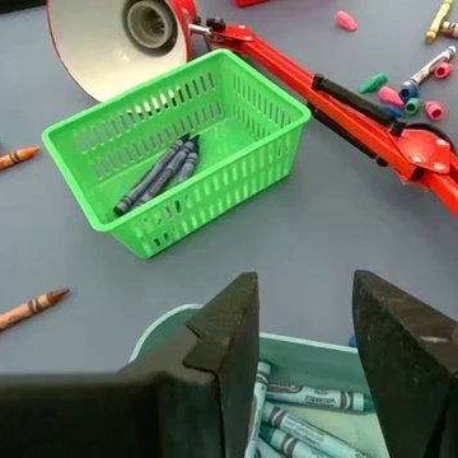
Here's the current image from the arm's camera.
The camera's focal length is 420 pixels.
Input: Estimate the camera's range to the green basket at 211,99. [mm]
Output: 338 millimeters
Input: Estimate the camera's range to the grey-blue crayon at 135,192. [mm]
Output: 304 millimeters
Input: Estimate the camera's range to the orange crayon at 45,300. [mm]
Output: 259 millimeters
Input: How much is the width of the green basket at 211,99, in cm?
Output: 15.1 centimeters
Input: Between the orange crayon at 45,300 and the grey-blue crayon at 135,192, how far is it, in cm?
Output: 9.5 centimeters
